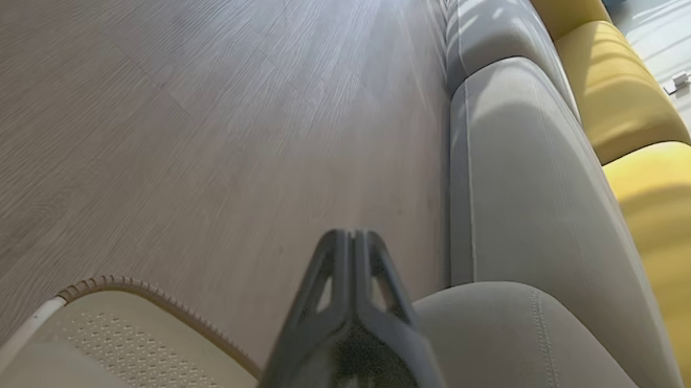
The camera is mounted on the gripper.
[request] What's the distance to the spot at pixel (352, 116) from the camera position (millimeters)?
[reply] 1197 mm.
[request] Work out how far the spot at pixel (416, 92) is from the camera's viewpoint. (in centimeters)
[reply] 162 cm.
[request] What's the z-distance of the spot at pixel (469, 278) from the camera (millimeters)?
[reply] 1097 mm.
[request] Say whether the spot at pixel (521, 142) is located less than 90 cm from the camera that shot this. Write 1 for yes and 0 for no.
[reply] 0
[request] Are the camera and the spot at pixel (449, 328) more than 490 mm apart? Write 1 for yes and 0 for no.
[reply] 1
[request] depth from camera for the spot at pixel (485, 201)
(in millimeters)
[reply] 1206 mm.
